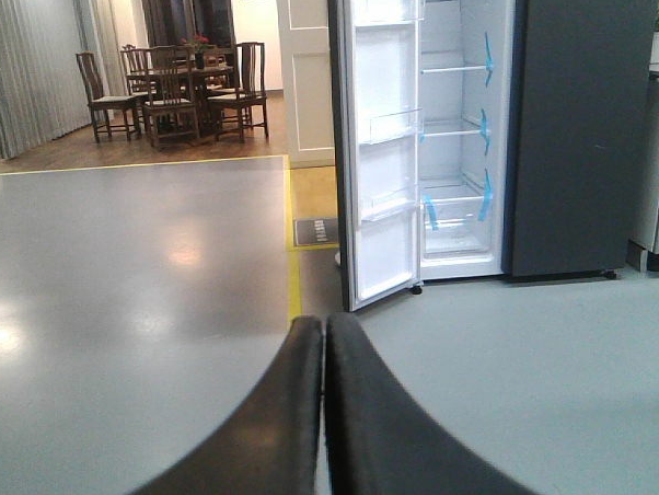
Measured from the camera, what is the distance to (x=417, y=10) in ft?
5.82

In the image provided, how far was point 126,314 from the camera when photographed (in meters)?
2.20

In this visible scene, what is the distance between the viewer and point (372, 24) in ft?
5.54

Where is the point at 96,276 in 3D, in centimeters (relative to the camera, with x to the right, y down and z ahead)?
(-110.3, 13.7, 258.3)

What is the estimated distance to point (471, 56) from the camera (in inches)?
91.04

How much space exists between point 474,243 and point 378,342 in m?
0.70

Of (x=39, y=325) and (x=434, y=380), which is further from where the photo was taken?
(x=39, y=325)

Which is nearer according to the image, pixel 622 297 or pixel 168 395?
pixel 168 395

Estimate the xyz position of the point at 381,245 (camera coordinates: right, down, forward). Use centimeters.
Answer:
(19.2, -0.6, 201.3)

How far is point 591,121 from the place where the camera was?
2024 millimetres

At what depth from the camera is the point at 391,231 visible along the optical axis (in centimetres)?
202.6

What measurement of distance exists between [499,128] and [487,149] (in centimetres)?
15.6

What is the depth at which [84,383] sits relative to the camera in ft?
5.80

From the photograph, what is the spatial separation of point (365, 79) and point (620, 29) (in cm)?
95.1

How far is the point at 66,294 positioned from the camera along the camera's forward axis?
2.43 metres

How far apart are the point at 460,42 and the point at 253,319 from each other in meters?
1.51

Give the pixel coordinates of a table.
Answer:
(216,72)

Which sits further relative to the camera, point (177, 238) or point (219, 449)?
point (177, 238)

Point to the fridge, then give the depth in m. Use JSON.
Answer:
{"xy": [576, 122], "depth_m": 2.020}
